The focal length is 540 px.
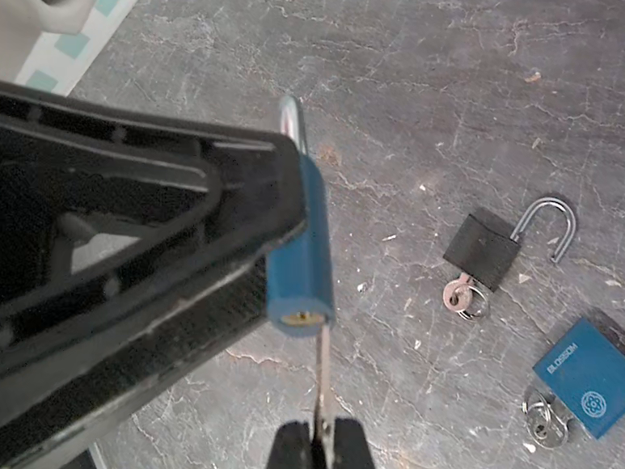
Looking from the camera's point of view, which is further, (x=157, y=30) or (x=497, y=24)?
(x=157, y=30)

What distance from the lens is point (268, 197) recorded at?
3.48 inches

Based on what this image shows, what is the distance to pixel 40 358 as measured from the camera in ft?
0.261

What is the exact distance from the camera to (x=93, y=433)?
4.49 inches

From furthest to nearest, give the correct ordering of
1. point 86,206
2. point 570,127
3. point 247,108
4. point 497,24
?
point 247,108
point 497,24
point 570,127
point 86,206

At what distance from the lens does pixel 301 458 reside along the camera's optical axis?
8.7 centimetres

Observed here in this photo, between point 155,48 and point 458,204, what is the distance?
332 mm

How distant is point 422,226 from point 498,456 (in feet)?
0.390

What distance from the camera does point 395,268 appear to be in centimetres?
33.3

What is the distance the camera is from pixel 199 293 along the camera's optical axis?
8.6cm

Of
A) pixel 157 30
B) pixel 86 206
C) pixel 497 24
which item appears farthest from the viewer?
pixel 157 30

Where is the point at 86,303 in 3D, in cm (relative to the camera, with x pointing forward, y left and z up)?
(8.6, 3.4, -0.9)

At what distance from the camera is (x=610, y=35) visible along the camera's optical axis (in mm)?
296

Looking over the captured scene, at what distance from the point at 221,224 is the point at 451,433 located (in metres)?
0.246

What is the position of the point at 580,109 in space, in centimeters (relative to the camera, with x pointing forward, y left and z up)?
(29.7, -15.1, 6.7)

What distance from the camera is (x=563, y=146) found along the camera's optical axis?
0.297 metres

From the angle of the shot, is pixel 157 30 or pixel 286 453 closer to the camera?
pixel 286 453

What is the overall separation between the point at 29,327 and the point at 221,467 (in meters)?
0.304

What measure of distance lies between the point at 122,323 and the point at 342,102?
12.49 inches

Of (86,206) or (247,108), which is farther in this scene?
(247,108)

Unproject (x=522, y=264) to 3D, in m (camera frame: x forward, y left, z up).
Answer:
(0.296, -0.114, -0.013)

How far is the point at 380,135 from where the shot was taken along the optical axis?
35.9cm

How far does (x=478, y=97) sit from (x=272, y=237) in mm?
278
